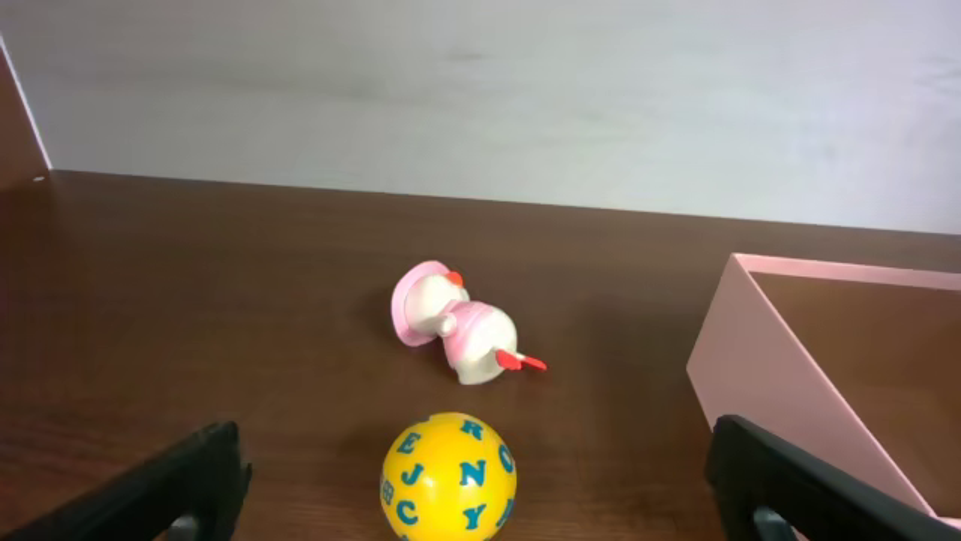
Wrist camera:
Prompt: Compared with the pink toy, does the yellow ball have more room between it and the photo's bottom edge?
Response: no

Prompt: Suppose a radar at the camera lens pinged once. Would the echo off the yellow ball arrive after the echo off the pink toy?
Response: no

